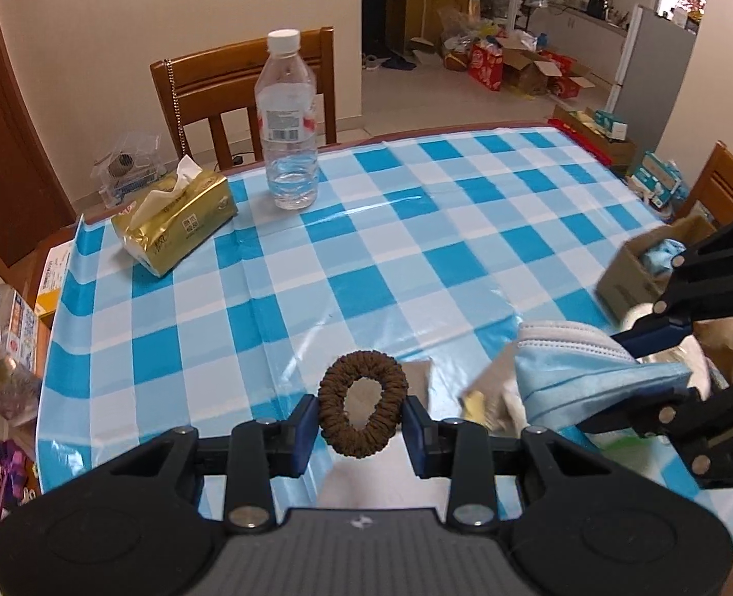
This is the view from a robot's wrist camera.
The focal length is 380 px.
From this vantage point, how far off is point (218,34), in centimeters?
Its depth is about 138.5 centimeters.
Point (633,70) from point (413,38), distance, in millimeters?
About 2224 millimeters apart.
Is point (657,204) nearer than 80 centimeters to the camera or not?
no
